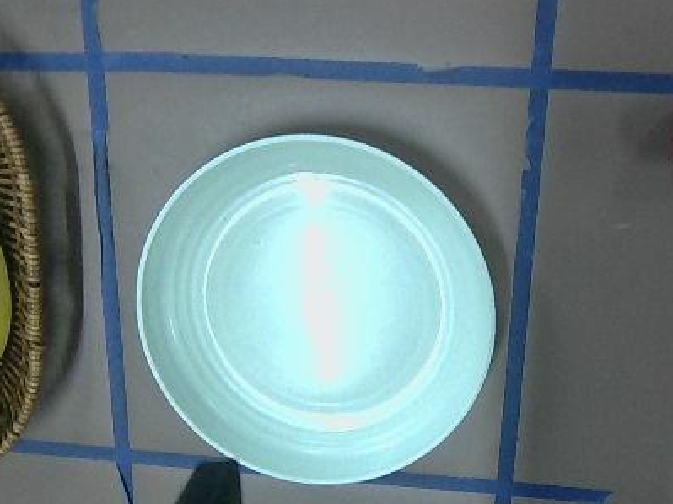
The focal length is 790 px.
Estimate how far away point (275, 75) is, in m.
0.414
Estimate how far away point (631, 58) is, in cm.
39.6
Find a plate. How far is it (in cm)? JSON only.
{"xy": [317, 314], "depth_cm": 44.3}
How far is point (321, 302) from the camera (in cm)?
44.1
